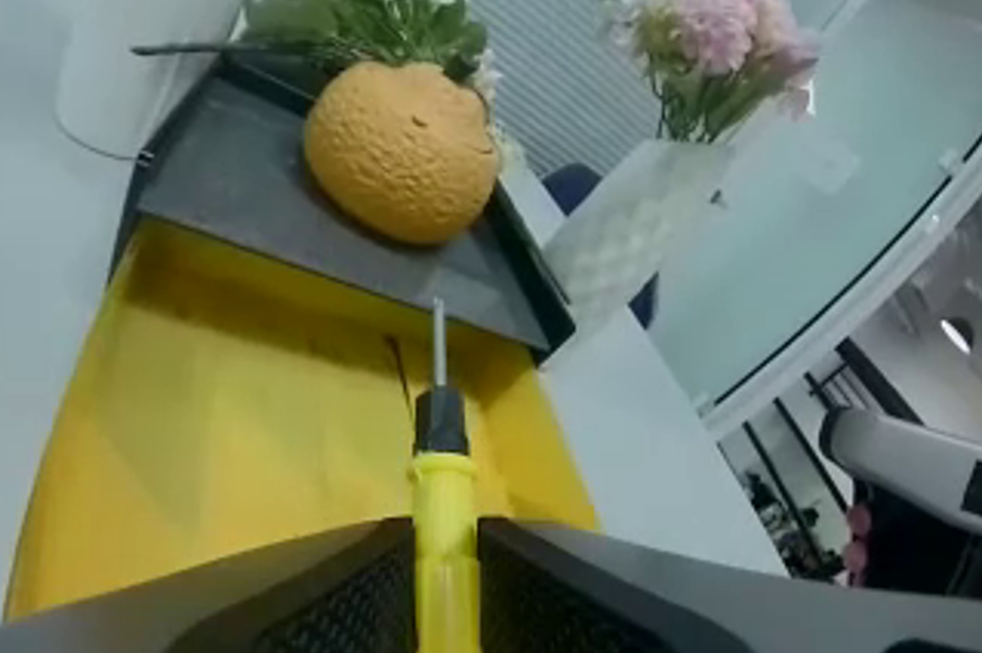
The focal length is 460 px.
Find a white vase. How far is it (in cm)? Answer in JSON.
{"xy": [654, 198], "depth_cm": 26.5}
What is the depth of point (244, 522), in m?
0.142
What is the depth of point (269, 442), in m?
0.170
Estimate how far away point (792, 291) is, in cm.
161.0
